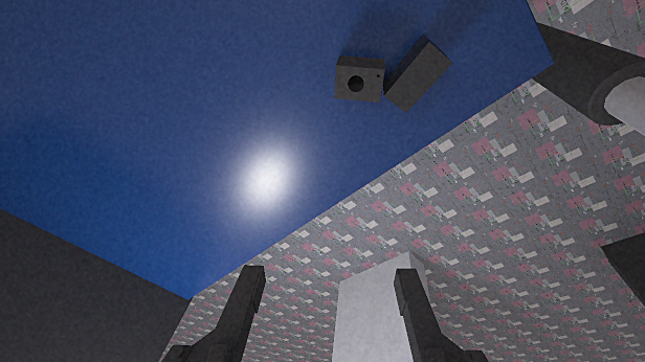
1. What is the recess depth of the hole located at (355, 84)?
36 mm
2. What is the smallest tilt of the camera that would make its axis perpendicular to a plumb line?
52°
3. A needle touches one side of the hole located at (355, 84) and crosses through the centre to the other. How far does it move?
22 mm
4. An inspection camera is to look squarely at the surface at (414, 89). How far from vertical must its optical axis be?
0°
